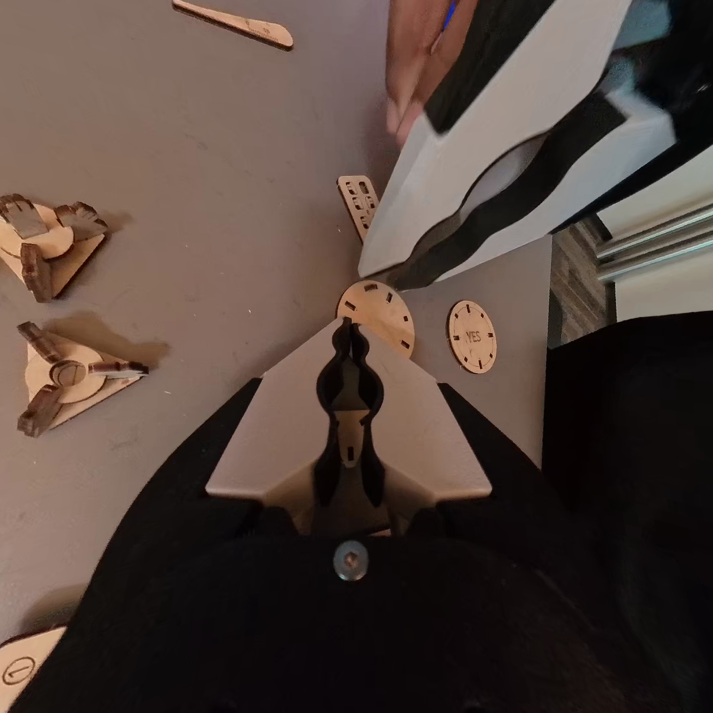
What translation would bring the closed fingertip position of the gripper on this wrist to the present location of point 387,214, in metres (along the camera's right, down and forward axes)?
(0.011, -0.036, -0.046)

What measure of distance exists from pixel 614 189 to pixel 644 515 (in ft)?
0.625

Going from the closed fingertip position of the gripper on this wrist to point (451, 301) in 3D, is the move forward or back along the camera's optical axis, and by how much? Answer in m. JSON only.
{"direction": "forward", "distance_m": 0.056}

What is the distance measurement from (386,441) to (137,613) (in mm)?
54

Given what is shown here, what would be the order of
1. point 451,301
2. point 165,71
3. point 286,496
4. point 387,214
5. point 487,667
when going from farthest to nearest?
point 451,301, point 165,71, point 387,214, point 286,496, point 487,667

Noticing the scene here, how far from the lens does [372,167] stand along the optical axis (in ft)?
0.617

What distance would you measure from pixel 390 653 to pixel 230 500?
1.57 inches

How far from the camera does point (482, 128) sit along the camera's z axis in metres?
0.079

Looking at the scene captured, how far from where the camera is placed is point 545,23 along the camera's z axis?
63 millimetres

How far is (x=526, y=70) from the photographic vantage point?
0.228 feet

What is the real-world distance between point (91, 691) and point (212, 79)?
201 millimetres

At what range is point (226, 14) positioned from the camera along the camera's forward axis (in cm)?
14.4

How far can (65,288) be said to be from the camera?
0.319ft

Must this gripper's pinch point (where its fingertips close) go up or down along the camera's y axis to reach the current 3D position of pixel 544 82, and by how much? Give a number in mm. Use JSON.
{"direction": "up", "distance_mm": 51}

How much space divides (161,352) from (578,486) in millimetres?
265

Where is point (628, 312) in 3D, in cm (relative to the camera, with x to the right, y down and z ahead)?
(220.8, -36.0, 242.5)

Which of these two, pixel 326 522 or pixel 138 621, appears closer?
pixel 138 621

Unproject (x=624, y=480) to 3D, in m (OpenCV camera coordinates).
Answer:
(0.174, 0.081, 0.194)

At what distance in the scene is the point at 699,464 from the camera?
0.173 metres

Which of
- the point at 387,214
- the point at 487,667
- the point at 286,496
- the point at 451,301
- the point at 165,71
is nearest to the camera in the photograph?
the point at 487,667

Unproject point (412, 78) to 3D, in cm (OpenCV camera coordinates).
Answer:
(1.9, -9.2, 9.9)

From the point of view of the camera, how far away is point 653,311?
227.6 centimetres

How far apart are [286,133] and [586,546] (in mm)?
299

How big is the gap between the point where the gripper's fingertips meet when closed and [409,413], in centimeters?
7.6

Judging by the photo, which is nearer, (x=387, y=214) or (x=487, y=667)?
(x=487, y=667)

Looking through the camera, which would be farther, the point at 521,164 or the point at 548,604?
the point at 521,164

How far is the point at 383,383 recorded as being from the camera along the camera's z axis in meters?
0.096
